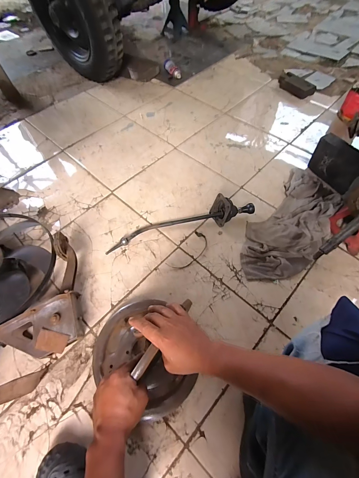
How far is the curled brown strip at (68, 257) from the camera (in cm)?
77.8
